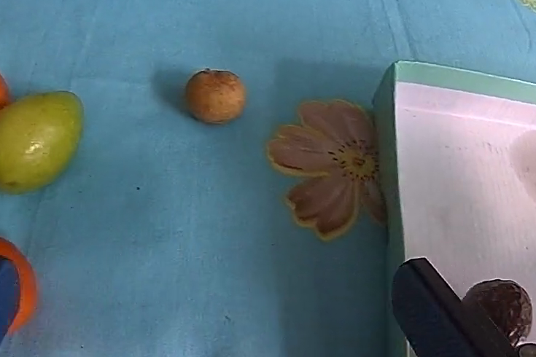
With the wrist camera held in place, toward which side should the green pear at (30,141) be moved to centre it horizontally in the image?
right
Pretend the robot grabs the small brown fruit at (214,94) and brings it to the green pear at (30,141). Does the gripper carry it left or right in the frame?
left
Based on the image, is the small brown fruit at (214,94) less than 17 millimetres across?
no
